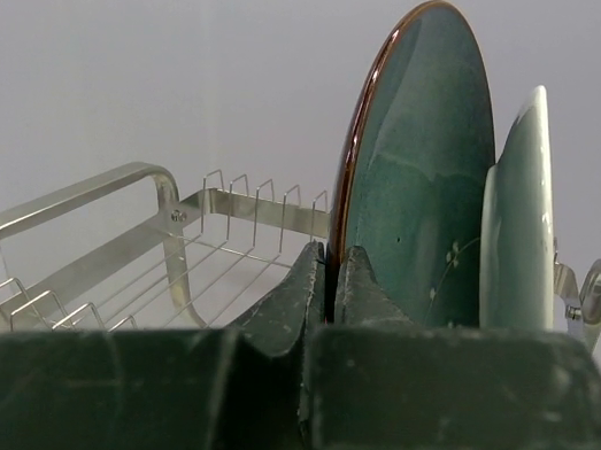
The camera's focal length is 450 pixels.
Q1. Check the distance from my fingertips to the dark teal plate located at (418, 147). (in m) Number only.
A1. 0.071

